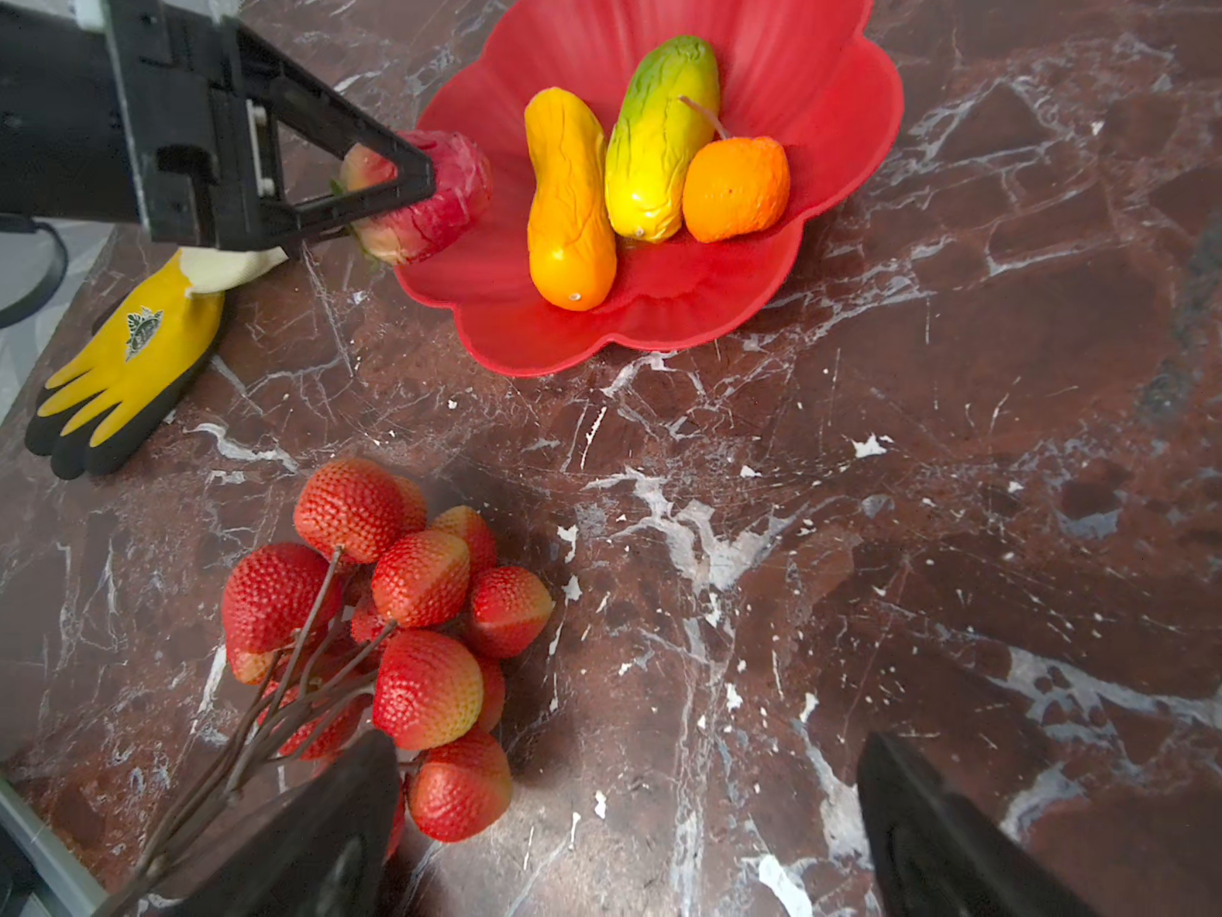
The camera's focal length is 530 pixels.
**Does the small orange seen at (737, 185) measure less than 6.3 cm from side to side? Answer yes or no.**
yes

**How far does the camera sit from the small orange seen at (737, 185) in cm? Number only.**
22.8

**From the camera, how far is the fruit bowl seen at (809, 81) in cm? Number only.**
25.4

**need distance the small orange seen at (737, 185) to the fruit bowl seen at (809, 81)
Give it in cm. Number only.**
7.6

